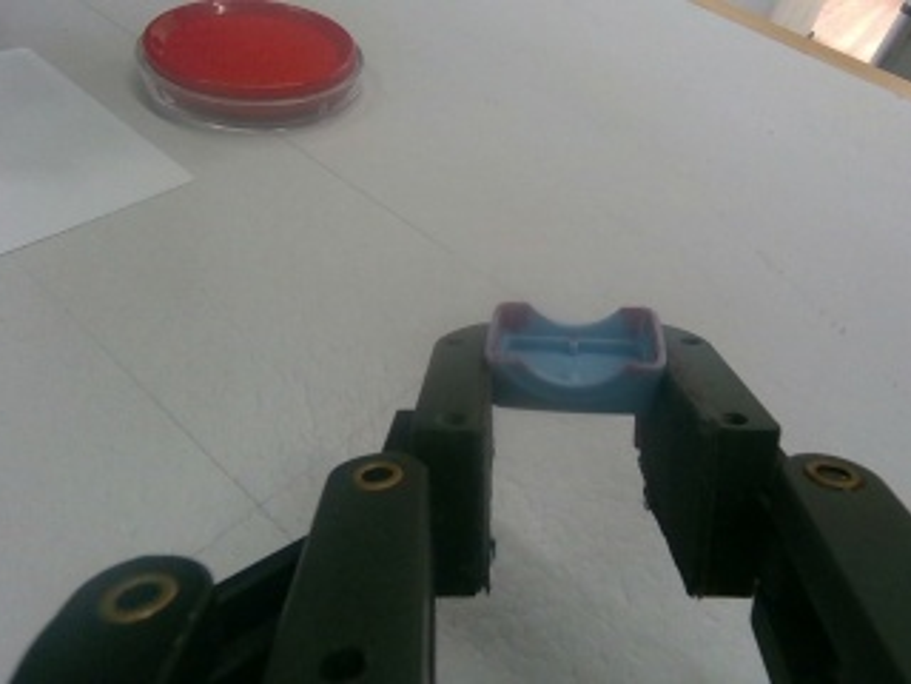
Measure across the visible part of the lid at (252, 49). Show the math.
Actual size: about 7.4 cm
Opposite edges: (143, 49), (357, 49)
Size in pixels = 357 - 143 = 214 px
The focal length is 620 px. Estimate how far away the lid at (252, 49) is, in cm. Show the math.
Distance = focal length * actual size / size in pixels = 620 * 7.4 / 214 = 21.4 cm
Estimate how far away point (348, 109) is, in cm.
24.1
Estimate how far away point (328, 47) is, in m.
0.243
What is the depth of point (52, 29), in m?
0.242
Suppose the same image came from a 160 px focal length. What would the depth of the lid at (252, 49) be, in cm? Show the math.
Distance = focal length * actual size / size in pixels = 160 * 7.4 / 214 = 5.5 cm
